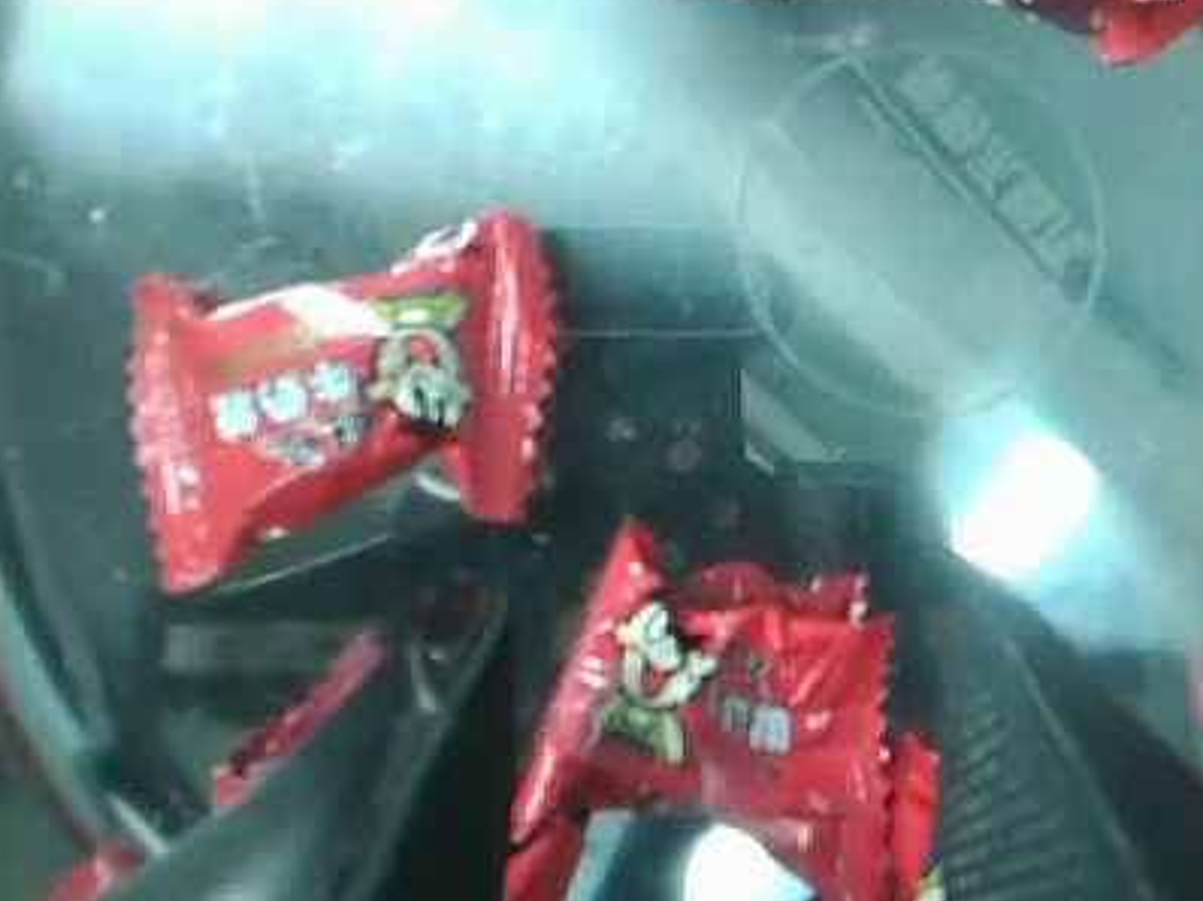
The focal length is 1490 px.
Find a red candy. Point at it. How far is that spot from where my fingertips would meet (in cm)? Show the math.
Where the fingertips would meet: at (739, 703), depth ~ 12.0 cm
Red candy: at (282, 400), depth ~ 13.3 cm
Ahead = object depth - fingertip depth = 13.3 - 12.0 = 1.3 cm
Right of the fingertips ~ -4.1 cm
Down from the fingertips ~ -2.4 cm
Distance = sqrt(ahead**2 + right**2 + down**2) = sqrt(1.3**2 + (-4.1)**2 + (-2.4)**2) = 4.9 cm
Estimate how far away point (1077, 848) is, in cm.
8.3
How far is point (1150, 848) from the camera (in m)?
0.081
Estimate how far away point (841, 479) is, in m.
0.153
